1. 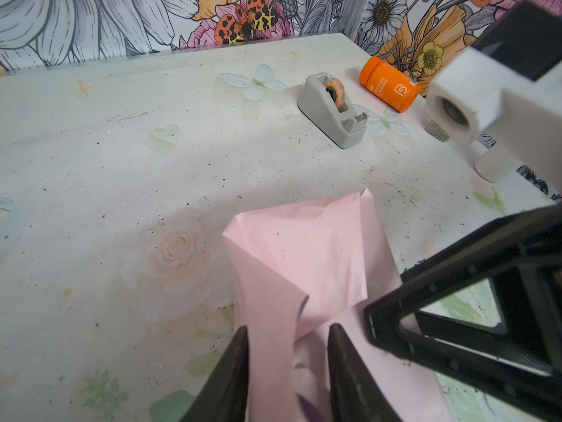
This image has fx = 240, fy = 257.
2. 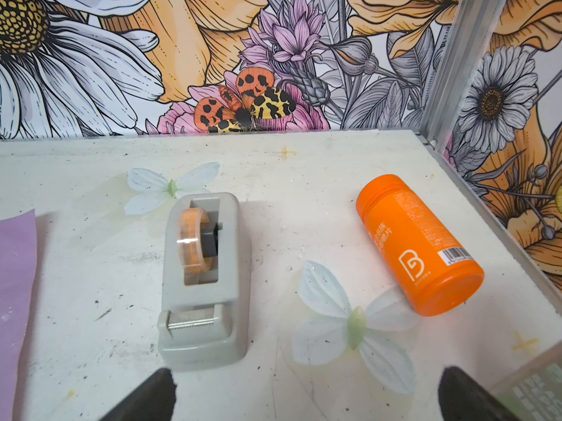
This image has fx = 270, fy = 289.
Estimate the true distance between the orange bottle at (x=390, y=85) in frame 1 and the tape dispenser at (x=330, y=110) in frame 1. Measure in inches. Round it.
approx. 7 inches
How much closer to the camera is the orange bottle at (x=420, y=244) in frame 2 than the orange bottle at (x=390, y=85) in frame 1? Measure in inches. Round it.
10 inches
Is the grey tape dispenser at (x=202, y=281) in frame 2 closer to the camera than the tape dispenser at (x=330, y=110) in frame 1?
yes
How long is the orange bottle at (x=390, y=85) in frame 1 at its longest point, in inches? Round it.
approx. 4 inches
